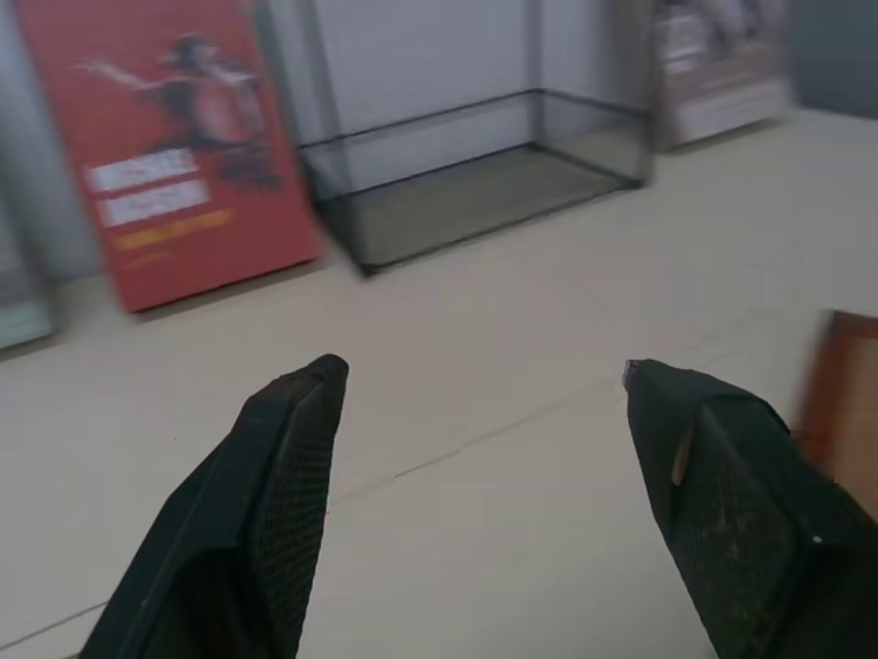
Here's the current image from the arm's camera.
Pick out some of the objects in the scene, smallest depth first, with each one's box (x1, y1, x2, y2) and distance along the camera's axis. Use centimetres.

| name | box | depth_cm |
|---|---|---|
| brown wooden board | [797, 312, 878, 520] | 24.9 |
| red poster board | [16, 0, 318, 310] | 45.1 |

